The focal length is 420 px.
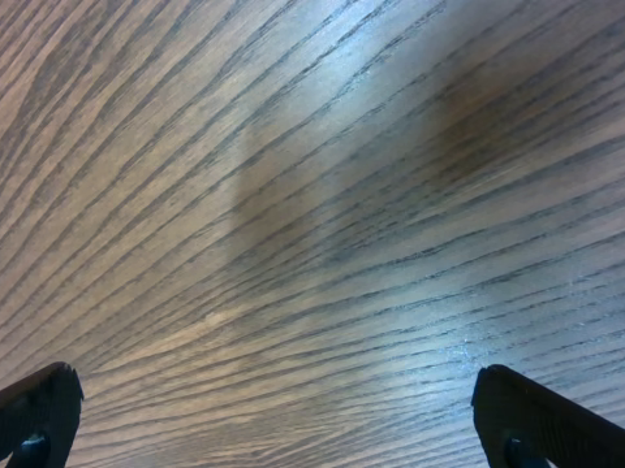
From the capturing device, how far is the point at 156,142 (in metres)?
0.153

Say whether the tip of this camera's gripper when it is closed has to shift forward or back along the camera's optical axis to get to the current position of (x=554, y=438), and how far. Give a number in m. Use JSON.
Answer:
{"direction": "back", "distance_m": 0.022}

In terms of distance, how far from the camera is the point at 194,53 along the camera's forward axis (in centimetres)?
13.8

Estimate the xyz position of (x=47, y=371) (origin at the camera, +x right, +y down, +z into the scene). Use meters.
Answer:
(-0.054, 0.028, 0.081)

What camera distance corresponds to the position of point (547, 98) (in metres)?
0.121

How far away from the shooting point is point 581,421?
6.9 centimetres

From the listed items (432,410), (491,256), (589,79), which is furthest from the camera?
(432,410)

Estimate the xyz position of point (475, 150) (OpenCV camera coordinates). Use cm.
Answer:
(4.9, -2.5, 13.1)

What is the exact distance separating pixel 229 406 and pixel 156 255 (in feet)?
0.265

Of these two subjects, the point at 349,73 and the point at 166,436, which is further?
the point at 166,436

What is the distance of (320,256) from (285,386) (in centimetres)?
6.6

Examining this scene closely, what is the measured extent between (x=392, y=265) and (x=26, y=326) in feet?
0.636

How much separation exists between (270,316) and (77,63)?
0.122 m

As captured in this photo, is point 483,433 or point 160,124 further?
point 160,124

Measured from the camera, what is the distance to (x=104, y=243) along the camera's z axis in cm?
17.7

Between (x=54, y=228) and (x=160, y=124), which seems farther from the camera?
(x=54, y=228)

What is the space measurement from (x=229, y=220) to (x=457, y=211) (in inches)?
3.15

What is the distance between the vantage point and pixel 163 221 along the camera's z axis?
0.544 ft

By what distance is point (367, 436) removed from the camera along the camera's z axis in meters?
0.184

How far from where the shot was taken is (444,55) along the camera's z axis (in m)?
0.122

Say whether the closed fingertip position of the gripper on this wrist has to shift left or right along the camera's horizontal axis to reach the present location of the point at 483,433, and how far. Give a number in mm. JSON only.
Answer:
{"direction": "right", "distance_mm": 46}

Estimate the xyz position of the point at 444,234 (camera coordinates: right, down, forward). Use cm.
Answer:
(4.3, 0.0, 14.3)

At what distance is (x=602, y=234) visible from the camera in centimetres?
13.2

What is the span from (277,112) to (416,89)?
1.72 inches

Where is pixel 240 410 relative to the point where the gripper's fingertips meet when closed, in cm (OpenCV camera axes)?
(-2.6, 4.9, 10.2)

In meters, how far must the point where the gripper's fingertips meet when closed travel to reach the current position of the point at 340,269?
0.068

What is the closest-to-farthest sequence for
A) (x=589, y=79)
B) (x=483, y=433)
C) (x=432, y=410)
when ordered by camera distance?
(x=483, y=433) < (x=589, y=79) < (x=432, y=410)
